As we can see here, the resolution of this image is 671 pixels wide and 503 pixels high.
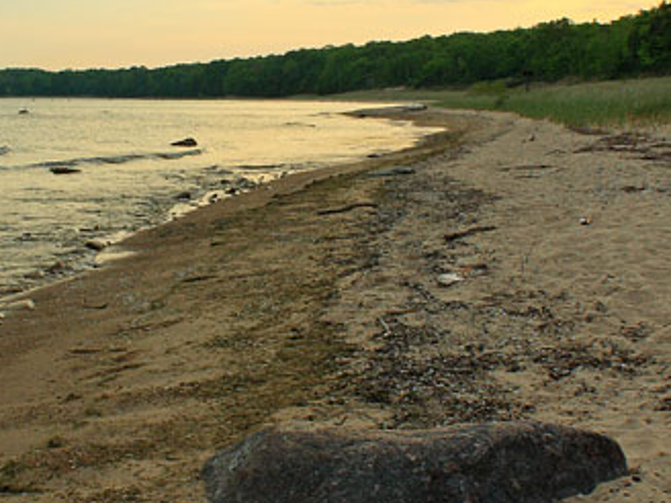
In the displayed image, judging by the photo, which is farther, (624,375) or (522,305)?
(522,305)

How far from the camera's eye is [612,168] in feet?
59.2

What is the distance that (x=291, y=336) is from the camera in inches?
298

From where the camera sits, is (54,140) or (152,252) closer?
(152,252)

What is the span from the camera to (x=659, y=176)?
16023 mm

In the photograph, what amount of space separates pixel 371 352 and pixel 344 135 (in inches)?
1661

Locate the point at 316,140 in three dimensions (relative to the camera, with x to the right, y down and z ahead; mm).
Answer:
(-1073, -5551, 45601)

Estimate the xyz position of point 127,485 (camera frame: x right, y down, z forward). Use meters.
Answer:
(-1.10, 1.23, 4.75)

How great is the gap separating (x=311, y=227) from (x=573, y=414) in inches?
344

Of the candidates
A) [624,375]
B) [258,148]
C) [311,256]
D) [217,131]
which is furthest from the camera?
[217,131]

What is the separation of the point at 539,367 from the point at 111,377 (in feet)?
10.3

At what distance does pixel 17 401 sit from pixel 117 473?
2.01m

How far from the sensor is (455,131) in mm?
43549

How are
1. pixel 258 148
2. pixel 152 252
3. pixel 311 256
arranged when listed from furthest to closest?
pixel 258 148, pixel 152 252, pixel 311 256

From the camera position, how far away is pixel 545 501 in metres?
4.18

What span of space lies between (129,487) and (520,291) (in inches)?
181

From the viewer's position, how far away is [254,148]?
40.7 metres

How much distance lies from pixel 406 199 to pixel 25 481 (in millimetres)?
11938

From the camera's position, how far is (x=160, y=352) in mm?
7599

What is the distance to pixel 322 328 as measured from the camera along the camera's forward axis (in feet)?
25.3

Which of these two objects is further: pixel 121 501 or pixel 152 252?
pixel 152 252

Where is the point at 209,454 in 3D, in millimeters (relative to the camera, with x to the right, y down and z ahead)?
(-714, 1136, 5111)

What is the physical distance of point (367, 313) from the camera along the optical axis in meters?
8.00
